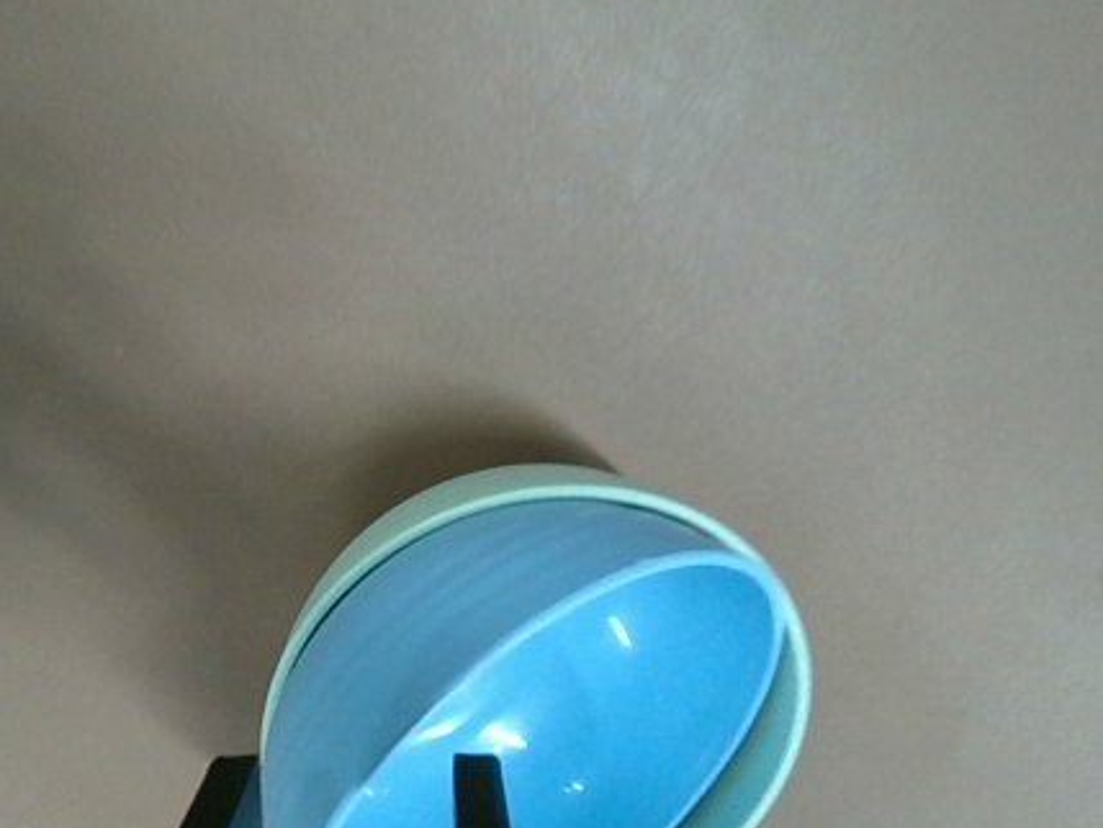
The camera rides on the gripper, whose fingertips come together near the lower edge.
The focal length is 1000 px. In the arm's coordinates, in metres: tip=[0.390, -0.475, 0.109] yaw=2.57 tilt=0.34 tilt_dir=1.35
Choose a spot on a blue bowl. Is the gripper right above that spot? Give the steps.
Blue bowl: at (574, 641)
Going straight down, the gripper lands at: (349, 734)
Offset right in the image ≈ 0.065 m
Offset up in the image ≈ -0.039 m (measured in the arm's xy plane; from this camera angle, the point appears above the landing spot)
Image right, in the arm's axes = (cos(yaw), sin(yaw)) = (cos(2.57), sin(2.57)) = (-0.841, 0.541)
Image up, in the arm's axes = (-sin(yaw), cos(yaw)) = (-0.541, -0.841)
Move = offset right × image right + offset up × image up = 0.065 × (-0.841, 0.541) + (-0.039) × (-0.541, -0.841) = (-0.034, 0.068) m
New position = tip + move = (0.390, -0.475) + (-0.034, 0.068) = (0.356, -0.407) m
Length of the move = √((-0.034)² + 0.068²) = 0.076 m
Lined up (within 0.02 m)? 0.076 ≥ 0.02, so no
